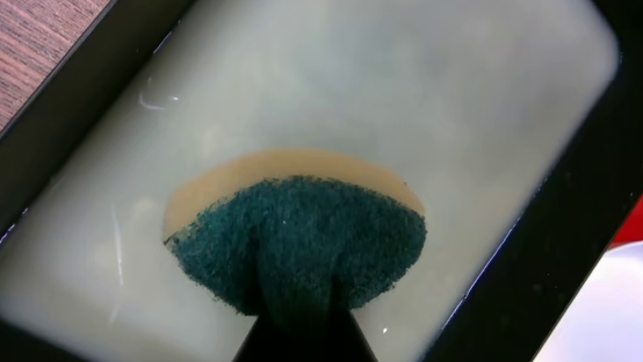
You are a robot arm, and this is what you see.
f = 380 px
How much more depth does the surface at (449, 14) have than the surface at (166, 103), in m? Answer in a sentence. -> The front-to-back separation from the surface at (166, 103) back to the surface at (449, 14) is 0.032 m.
For this photo, is the surface at (621, 253) or the surface at (564, 50) closer to the camera? Answer in a sentence. -> Depth-wise, of the surface at (621, 253) and the surface at (564, 50), the nearer is the surface at (564, 50).
Is it the case that the surface at (56, 306) lies farther from the camera than the surface at (461, 44)? Reply YES or NO. -> NO.
How far is the surface at (461, 44) away from the surface at (56, 306), in m? Answer in a sentence. -> The surface at (56, 306) lies at a distance from the surface at (461, 44) of about 0.189 m.
How far away from the viewer does the surface at (55, 30) sit, in m? Tell me briefly. -> The surface at (55, 30) sits 0.118 m from the camera.
